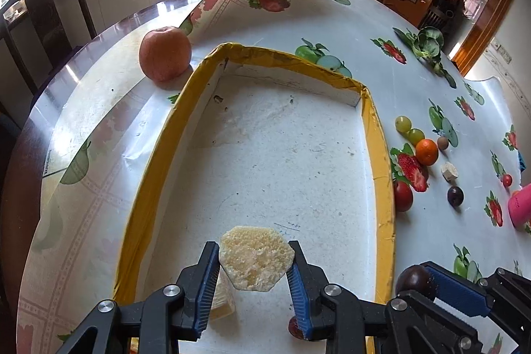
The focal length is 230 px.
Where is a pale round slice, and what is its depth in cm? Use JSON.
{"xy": [255, 255], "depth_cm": 9.9}
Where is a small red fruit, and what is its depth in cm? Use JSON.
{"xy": [402, 191], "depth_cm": 19.1}
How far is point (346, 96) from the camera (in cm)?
25.2
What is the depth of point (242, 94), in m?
0.243
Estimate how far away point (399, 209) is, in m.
0.197
